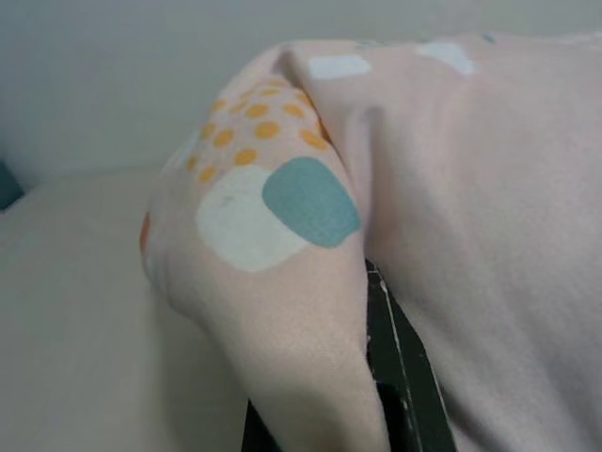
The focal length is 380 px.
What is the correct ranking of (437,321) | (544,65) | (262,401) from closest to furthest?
(262,401), (437,321), (544,65)

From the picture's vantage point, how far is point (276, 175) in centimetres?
8.2

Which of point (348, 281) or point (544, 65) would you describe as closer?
point (348, 281)

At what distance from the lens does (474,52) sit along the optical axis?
12.3cm

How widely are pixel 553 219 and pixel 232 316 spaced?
0.066 metres

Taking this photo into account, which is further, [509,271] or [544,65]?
[544,65]

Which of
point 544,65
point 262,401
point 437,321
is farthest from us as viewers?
point 544,65

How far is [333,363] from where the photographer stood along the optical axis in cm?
6.0

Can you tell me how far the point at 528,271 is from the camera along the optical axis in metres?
0.077

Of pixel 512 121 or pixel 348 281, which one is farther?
pixel 512 121

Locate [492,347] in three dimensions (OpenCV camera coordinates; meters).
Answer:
(0.037, 0.025, 0.077)

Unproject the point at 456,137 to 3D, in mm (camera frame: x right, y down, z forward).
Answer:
(37, -22, 95)

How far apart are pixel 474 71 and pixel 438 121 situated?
28 millimetres

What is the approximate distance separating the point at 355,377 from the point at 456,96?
0.080 m

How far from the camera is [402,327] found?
72 millimetres

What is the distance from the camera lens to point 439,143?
0.094 meters

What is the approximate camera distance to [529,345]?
2.97 inches

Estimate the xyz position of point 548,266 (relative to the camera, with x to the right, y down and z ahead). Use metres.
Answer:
(0.048, 0.008, 0.076)

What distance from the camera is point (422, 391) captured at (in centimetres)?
6.3

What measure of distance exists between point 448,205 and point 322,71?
5.7 cm

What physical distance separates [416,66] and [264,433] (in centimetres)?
10.3

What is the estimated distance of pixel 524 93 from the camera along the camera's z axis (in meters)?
0.101

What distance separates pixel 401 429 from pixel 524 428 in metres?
0.030
